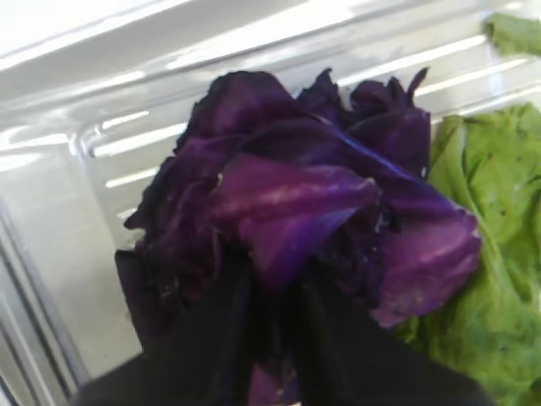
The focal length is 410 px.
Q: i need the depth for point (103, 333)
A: Its depth is about 155 mm.
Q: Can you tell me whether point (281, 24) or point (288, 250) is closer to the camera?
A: point (288, 250)
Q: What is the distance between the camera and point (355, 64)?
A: 143 mm, roughly.
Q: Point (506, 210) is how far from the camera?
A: Somewhere near 147 mm.
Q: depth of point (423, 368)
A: The camera is 61 mm from point (423, 368).
